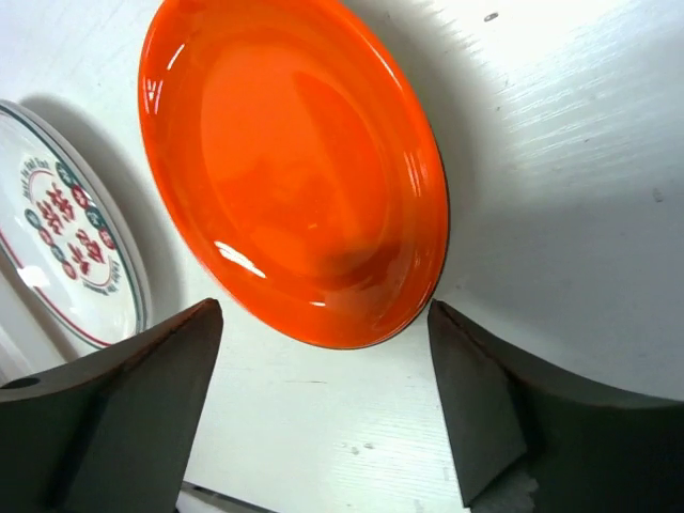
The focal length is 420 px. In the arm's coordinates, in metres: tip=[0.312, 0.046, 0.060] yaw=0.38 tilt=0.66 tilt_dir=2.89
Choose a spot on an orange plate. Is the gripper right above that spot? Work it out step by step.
Orange plate: at (293, 155)
Spot straight below the gripper: (372, 266)
Gap right in the picture: about -0.041 m
Gap up in the picture: about 0.041 m
Picture right, in the arm's axes = (cos(yaw), sin(yaw)) = (cos(0.38), sin(0.38)) = (0.929, 0.371)
Picture up, in the arm's axes = (-sin(yaw), cos(yaw)) = (-0.371, 0.929)
Move = gap right * picture right + gap up * picture up = -0.041 * (0.929, 0.371) + 0.041 * (-0.371, 0.929) = (-0.053, 0.023) m
Target = tip + move = (0.312, 0.046) + (-0.053, 0.023) = (0.259, 0.069) m
Distance to move = sqrt((-0.053)^2 + 0.023^2) = 0.058 m
Lined up (within 0.02 m)? 0.058 >= 0.02, so no
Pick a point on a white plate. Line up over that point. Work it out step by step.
White plate: at (67, 250)
Spot straight below the gripper: (372, 266)
Gap right in the picture: about -0.276 m
Gap up in the picture: about -0.072 m, after correcting for the viewing angle (in raw pixels, the point is above the landing spot)
Picture right, in the arm's axes = (cos(yaw), sin(yaw)) = (cos(0.38), sin(0.38)) = (0.929, 0.371)
Picture up, in the arm's axes = (-sin(yaw), cos(yaw)) = (-0.371, 0.929)
Move = gap right * picture right + gap up * picture up = -0.276 * (0.929, 0.371) + (-0.072) * (-0.371, 0.929) = (-0.230, -0.169) m
Target = tip + move = (0.312, 0.046) + (-0.230, -0.169) = (0.082, -0.123) m
Distance to move = sqrt((-0.230)^2 + (-0.169)^2) = 0.285 m
Lined up before the move (within 0.02 m)? 0.285 >= 0.02, so no
